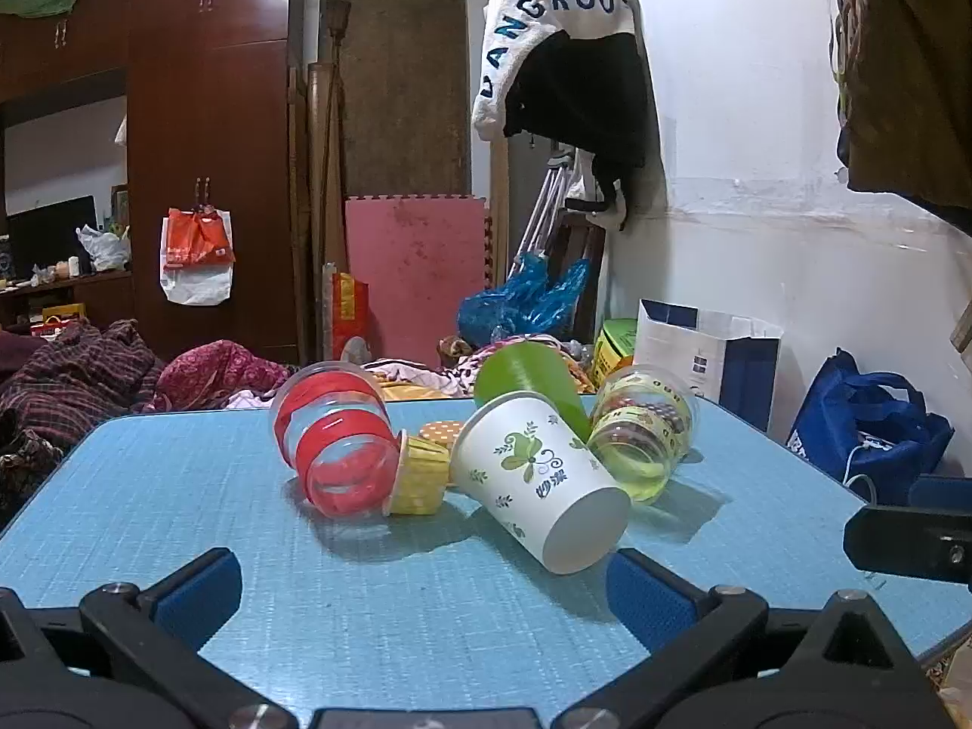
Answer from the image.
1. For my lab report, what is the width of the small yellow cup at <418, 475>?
around 2.9 cm
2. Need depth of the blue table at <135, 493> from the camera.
around 33.4 cm
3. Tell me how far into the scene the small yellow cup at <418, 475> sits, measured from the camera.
around 29.8 cm
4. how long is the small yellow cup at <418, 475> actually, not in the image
around 4.2 cm
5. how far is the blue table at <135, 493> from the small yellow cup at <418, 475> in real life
around 19.1 cm
